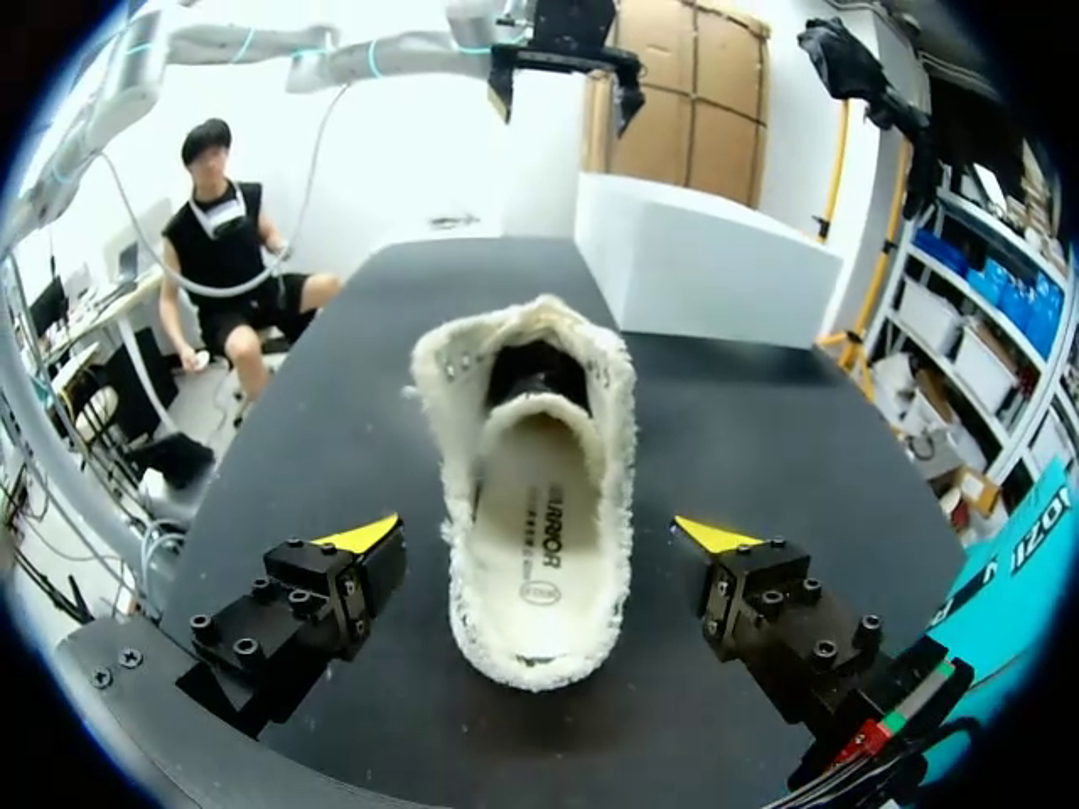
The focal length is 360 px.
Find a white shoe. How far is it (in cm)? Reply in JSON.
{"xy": [557, 369], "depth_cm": 19.8}
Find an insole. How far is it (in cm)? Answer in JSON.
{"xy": [542, 573], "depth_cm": 14.3}
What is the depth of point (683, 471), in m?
0.225
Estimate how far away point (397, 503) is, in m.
0.195
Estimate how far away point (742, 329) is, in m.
0.369
